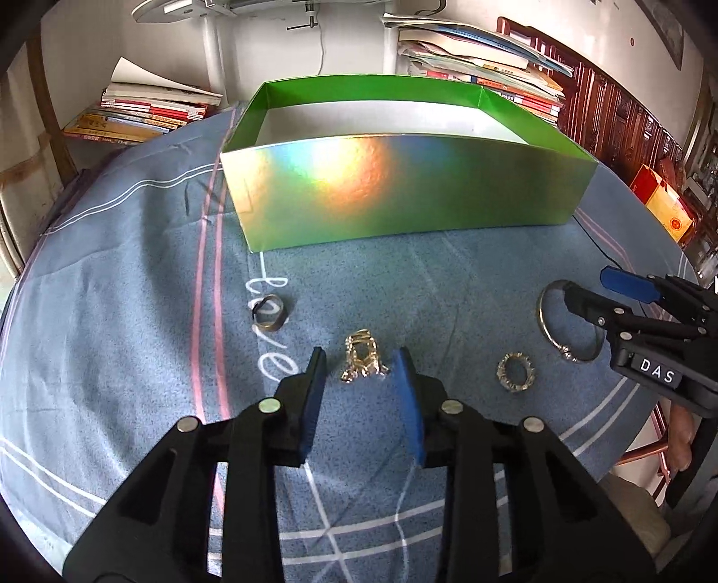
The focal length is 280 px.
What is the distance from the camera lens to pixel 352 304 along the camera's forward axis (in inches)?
5.94

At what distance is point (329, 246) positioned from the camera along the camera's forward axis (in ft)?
0.578

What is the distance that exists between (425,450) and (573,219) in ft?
0.892

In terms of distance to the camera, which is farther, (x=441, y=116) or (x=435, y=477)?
(x=441, y=116)

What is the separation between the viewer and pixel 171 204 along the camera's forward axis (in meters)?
0.211

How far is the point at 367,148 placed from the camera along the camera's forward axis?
126 millimetres

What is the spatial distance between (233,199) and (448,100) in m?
0.298

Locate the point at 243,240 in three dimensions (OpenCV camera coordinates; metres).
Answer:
(-0.081, -0.031, 0.180)

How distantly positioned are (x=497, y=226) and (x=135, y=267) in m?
0.282

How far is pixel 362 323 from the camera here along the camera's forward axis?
14.3 cm

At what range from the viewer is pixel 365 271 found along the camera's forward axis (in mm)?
165

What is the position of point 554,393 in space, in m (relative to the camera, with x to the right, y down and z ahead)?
(0.108, 0.060, 0.115)

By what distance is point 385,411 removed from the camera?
0.378 feet

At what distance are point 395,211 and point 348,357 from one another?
91mm

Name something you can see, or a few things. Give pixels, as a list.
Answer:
- blue striped cloth [112, 314]

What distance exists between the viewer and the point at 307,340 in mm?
137

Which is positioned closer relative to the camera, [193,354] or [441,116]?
[193,354]

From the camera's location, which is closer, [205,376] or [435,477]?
[435,477]
